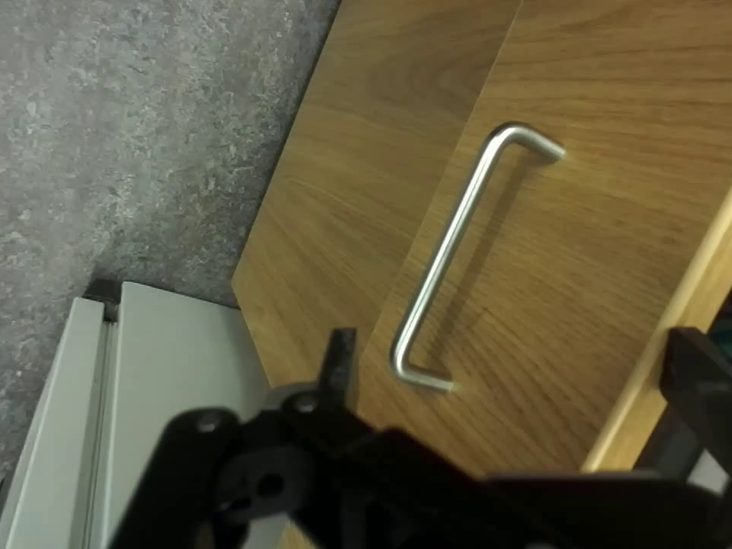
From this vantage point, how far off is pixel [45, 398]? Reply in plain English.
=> Seen from the camera, pixel [45, 398] lies at a depth of 0.603 m.
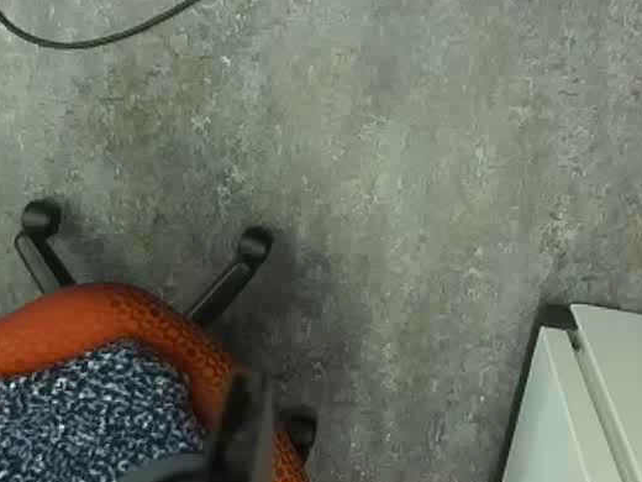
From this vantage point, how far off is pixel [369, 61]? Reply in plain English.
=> Seen from the camera, pixel [369, 61] lies at a depth of 1.373 m.
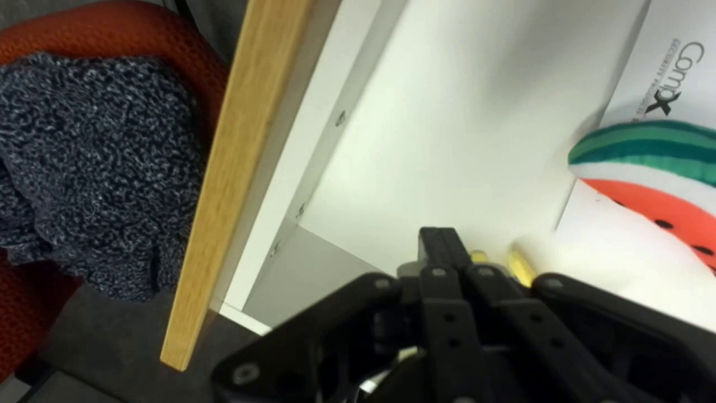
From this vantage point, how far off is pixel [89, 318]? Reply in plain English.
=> Seen from the camera, pixel [89, 318] lies at a depth of 1.756 m.
